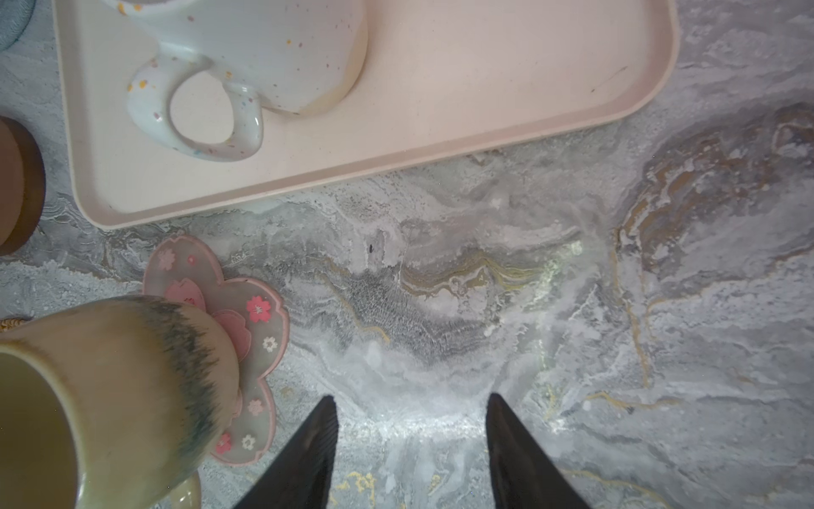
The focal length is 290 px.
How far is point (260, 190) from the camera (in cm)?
18.6
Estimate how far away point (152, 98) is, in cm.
10.1
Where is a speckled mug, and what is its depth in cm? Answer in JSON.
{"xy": [284, 51], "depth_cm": 11.8}
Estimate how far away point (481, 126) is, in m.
0.164
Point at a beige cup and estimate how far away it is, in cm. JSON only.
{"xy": [120, 372], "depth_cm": 12.0}
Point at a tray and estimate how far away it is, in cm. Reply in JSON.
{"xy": [481, 75], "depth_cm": 16.4}
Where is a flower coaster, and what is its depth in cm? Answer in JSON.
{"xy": [182, 274], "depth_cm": 20.3}
